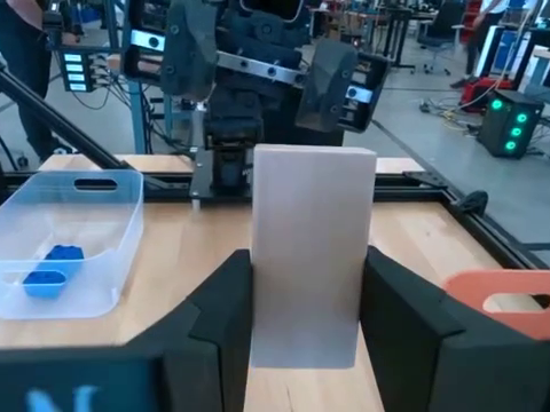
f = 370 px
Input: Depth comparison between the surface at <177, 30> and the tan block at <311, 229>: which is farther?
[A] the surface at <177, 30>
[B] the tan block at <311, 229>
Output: [A]
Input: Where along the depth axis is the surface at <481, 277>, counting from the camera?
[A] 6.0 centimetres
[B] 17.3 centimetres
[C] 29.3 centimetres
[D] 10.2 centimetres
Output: [C]
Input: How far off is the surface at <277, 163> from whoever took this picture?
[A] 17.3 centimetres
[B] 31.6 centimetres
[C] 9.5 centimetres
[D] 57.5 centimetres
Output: [C]
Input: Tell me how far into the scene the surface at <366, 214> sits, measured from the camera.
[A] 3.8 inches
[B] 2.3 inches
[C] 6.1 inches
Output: [A]
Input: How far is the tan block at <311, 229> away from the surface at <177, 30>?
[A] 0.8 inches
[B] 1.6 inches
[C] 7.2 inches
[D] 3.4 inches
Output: [C]
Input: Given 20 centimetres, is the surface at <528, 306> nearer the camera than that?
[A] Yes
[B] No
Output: [B]
